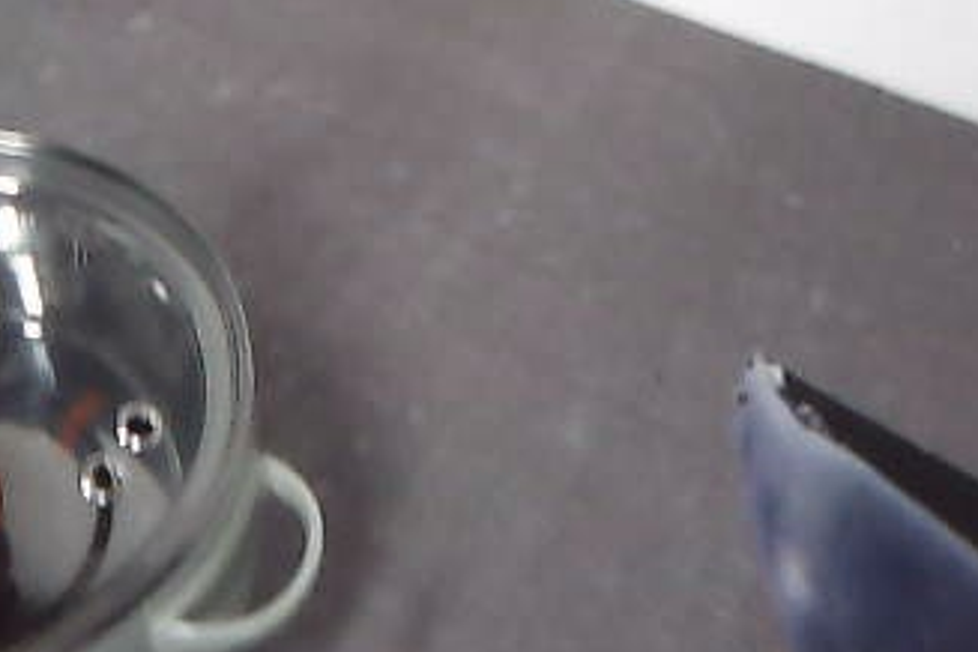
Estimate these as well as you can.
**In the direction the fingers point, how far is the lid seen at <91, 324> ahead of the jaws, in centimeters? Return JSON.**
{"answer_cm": 37.0}

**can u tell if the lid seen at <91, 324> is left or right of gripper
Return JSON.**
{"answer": "left"}

